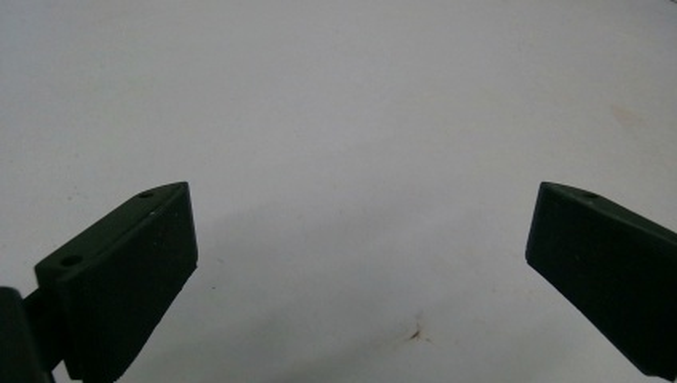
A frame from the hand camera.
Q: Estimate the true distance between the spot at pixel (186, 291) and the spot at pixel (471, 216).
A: ~0.12 m
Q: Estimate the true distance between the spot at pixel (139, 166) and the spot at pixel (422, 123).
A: ~0.14 m
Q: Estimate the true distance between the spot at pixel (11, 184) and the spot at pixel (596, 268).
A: ~0.20 m
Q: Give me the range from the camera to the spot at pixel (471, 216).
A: I'd estimate 0.16 m.
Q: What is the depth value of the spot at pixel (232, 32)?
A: Roughly 0.21 m from the viewpoint.
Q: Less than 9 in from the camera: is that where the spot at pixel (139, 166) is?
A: Yes
